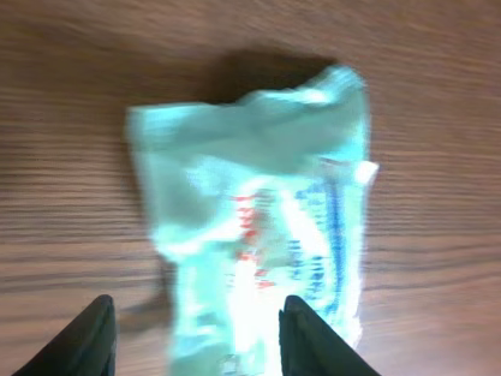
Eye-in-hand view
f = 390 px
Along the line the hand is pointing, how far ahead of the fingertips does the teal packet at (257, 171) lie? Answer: Approximately 25mm.
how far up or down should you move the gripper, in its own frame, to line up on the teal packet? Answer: Up: 28mm.
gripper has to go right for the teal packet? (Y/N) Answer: Y.
